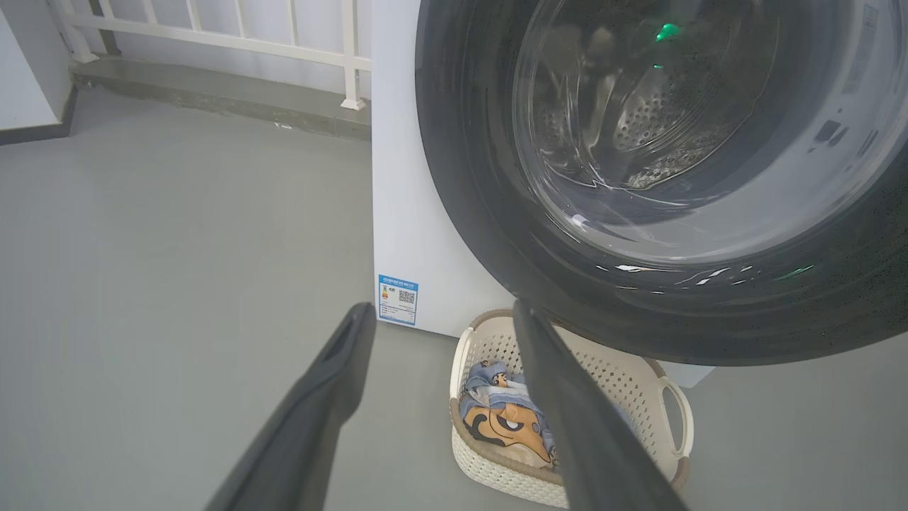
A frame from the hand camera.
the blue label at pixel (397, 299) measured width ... 65 mm.
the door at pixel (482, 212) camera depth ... 428 mm.
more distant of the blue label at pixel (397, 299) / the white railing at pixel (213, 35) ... The white railing.
